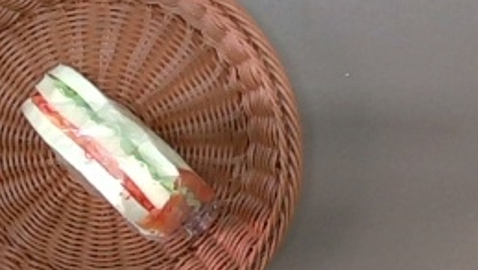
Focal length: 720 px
Prompt: From the point of view of a person staring straight into this camera, is the sandwich toward their left or right?
Response: Right.

Prompt: Does the left side of the frame lie nearer to the sandwich than the right side does?
Response: Yes.

